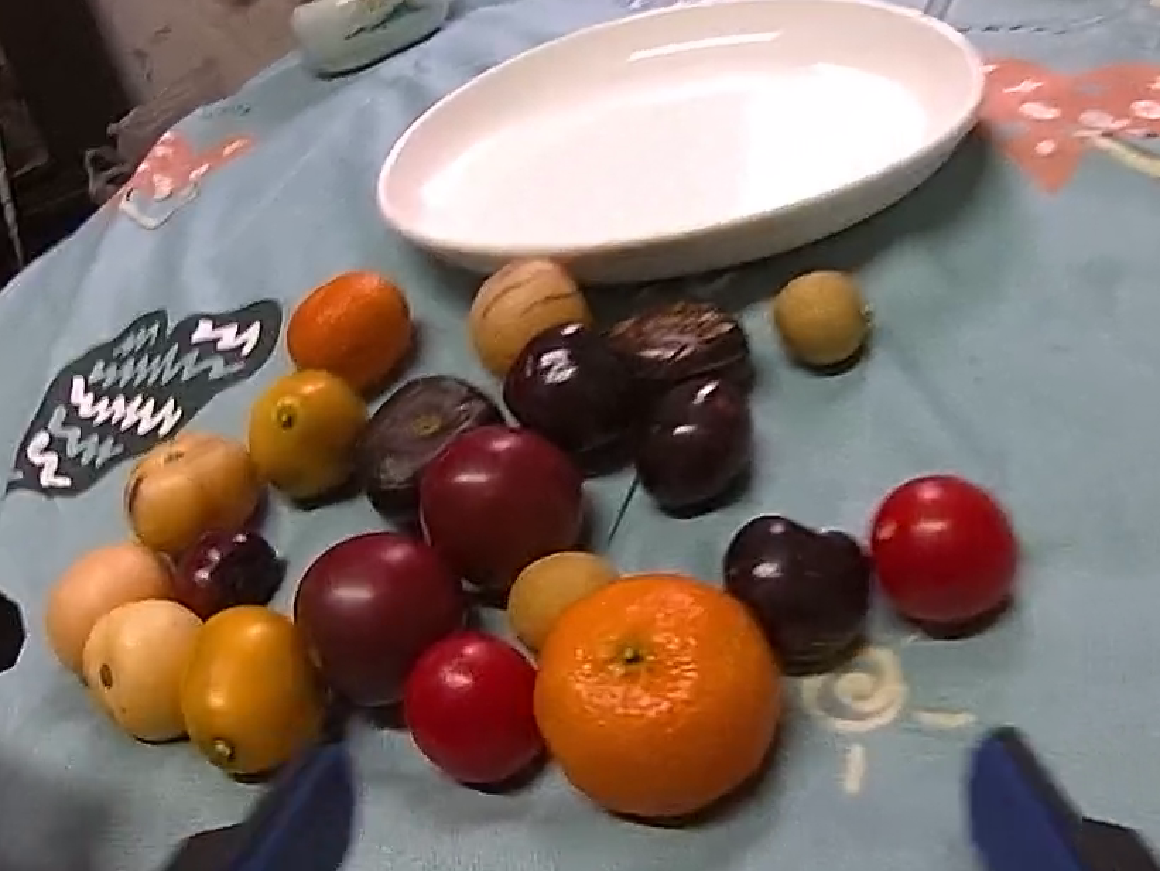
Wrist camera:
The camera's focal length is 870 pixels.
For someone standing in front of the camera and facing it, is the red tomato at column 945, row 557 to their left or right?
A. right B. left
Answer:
B
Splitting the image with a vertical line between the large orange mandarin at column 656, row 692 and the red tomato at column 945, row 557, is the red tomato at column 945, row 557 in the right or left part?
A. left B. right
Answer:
B
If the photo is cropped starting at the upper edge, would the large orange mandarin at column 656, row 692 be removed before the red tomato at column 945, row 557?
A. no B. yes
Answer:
A
